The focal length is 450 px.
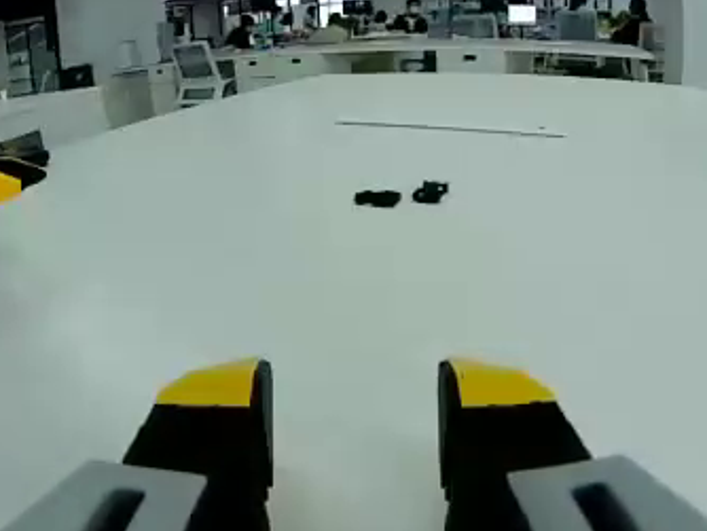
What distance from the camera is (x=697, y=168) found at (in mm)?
329

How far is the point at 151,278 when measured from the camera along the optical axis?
25.0cm

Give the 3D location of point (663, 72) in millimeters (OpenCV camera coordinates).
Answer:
(1996, -1118, 2133)

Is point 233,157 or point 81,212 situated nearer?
point 81,212

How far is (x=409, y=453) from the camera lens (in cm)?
14.0

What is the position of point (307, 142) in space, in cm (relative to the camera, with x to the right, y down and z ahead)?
(-5.2, -13.8, 48.8)

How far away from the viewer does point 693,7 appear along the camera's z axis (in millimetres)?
1676

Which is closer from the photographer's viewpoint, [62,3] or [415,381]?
[415,381]

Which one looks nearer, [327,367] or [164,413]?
[164,413]

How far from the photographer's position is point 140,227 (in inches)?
12.49

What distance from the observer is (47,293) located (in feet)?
0.763

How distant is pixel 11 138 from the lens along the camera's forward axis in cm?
155.8

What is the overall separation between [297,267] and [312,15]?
5.528 m

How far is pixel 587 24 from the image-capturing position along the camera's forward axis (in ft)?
10.401

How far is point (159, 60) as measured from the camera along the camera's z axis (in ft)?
12.255

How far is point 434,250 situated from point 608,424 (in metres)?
0.150

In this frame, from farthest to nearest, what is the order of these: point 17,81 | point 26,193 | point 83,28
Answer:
point 17,81
point 83,28
point 26,193

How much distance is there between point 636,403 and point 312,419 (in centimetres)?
12.2

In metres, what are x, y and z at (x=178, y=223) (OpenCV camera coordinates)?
(-0.132, -0.028, 0.319)

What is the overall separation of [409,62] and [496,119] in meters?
2.824

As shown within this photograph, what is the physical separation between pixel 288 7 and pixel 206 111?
514.6 centimetres

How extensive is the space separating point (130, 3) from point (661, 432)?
16.779ft

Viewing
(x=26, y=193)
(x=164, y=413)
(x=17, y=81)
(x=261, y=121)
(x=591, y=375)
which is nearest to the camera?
(x=164, y=413)
